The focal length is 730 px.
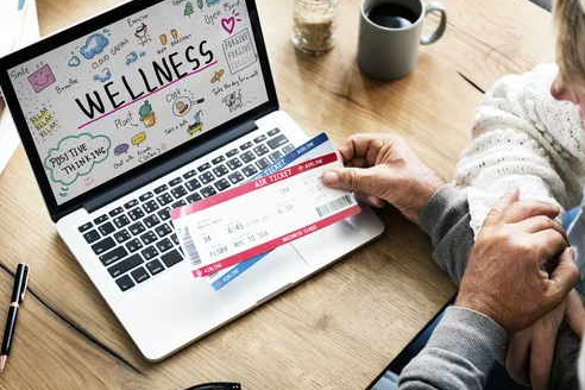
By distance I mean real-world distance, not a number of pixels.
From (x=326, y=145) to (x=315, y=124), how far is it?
10 cm

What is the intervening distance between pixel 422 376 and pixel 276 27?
2.19 feet

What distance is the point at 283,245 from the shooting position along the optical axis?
1006 mm

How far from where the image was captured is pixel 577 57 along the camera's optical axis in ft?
2.77

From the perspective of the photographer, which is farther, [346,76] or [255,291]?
[346,76]

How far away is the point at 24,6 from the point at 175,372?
67 cm

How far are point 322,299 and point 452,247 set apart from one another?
19 centimetres

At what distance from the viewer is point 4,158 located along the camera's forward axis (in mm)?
1095

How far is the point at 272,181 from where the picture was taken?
40.6 inches

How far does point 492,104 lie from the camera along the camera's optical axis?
111 centimetres

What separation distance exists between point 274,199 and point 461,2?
0.55 m

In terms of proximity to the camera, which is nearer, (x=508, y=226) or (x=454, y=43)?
(x=508, y=226)

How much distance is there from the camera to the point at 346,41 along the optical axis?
49.3 inches

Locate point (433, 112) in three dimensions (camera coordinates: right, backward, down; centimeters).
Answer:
(23, -117, -13)

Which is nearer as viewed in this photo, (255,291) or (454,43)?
(255,291)

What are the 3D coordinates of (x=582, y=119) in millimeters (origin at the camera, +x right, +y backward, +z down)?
(408, -1026, -106)

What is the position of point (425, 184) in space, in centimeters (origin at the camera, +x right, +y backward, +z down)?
(19, -103, -1)

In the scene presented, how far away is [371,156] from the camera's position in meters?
1.09

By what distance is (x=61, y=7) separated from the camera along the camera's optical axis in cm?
126

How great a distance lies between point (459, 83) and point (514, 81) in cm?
12

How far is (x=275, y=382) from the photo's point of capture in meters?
0.91
